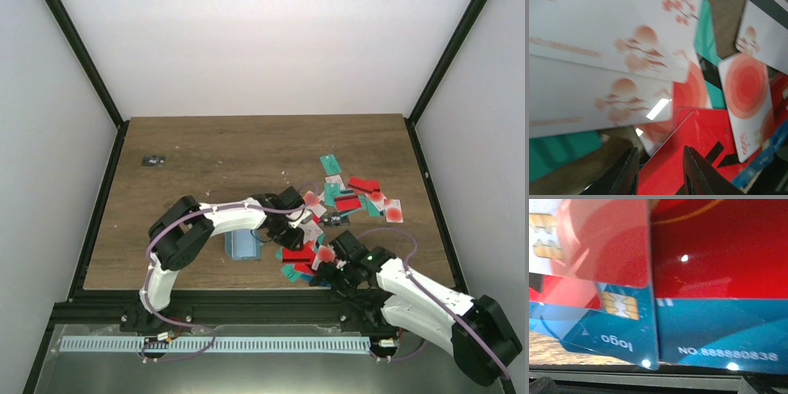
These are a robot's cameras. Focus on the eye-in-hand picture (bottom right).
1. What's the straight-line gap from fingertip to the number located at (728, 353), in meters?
0.040 m
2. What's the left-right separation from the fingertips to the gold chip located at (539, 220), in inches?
1.0 in left
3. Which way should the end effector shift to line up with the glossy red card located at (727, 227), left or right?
Right
